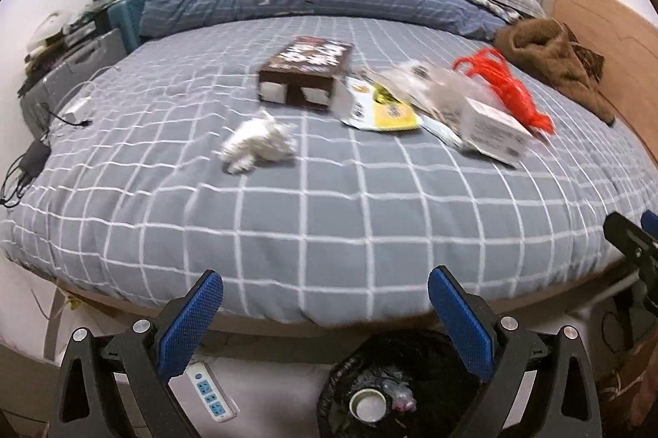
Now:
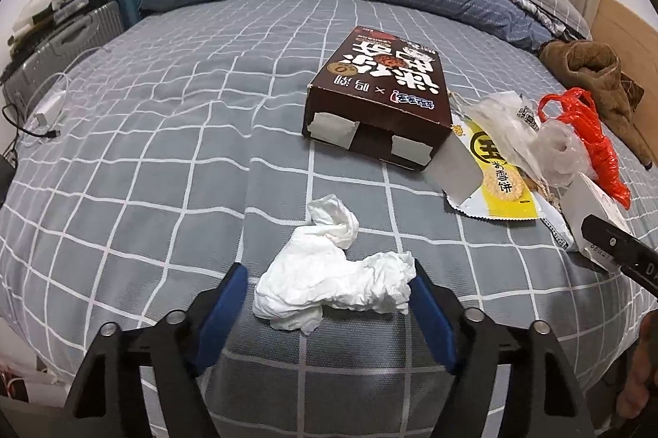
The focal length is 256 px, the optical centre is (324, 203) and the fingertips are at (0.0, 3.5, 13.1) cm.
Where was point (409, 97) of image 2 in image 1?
[313, 68]
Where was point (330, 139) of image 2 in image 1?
[272, 98]
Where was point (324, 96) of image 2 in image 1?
[265, 74]
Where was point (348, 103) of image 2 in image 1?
[277, 75]
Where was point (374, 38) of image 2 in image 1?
[306, 42]
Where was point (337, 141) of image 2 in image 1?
[276, 99]
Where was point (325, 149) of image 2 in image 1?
[271, 105]
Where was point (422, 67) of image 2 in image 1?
[333, 53]
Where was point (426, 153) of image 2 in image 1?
[323, 95]
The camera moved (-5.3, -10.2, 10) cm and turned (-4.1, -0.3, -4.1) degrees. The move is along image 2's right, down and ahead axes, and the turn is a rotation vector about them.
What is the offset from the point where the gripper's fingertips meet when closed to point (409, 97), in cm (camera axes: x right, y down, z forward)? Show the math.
Same point in image 1: (313, 68)
Lens distortion: too large to triangulate
Depth by eye ≈ 14.5 cm
Right of the camera ≈ 5.4 cm
Down from the camera ≈ -6.7 cm
Offset = (right, down, depth) - fingertips = (5.4, -6.7, 14.5) - (0.0, 3.5, 13.1) = (5.4, -10.2, 1.4) cm
Would closing now pinch that exact spot? no
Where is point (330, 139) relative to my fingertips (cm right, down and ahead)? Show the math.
Same point in image 1: (272, 98)
Lens distortion: too large to triangulate
Depth by eye ≈ 16.5 cm
Right of the camera = (x - centre x) * depth / focal length = (330 - 324) * 16.5 / 256 = 0.4 cm
Down from the camera = (y - centre y) * depth / focal length = (139 - 203) * 16.5 / 256 = -4.1 cm
Offset = (right, down, depth) - fingertips = (0.4, -4.1, 16.5) - (0.0, 3.5, 13.1) = (0.4, -7.6, 3.4) cm
Would closing now pinch that exact spot? no
